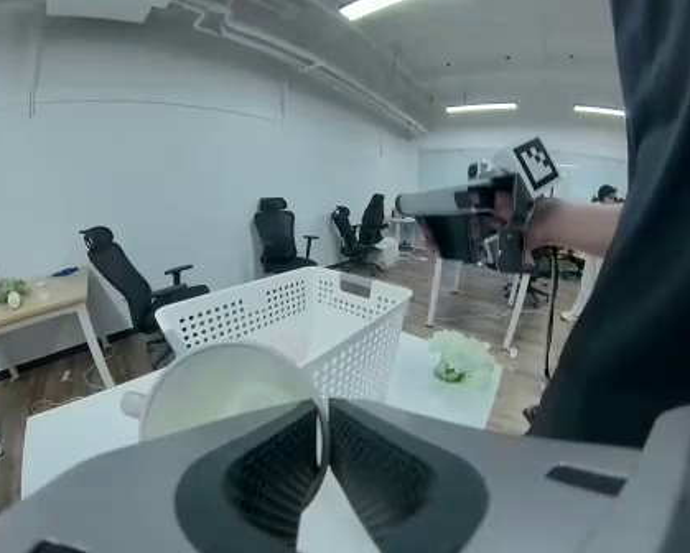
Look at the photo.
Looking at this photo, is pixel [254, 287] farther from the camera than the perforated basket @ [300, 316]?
No

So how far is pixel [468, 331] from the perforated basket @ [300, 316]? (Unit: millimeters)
2129 mm

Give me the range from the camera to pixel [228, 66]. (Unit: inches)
79.8 in

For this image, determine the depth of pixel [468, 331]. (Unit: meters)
2.216 m

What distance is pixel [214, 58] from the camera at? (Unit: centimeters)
188.5 cm

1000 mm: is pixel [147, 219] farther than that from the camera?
Yes

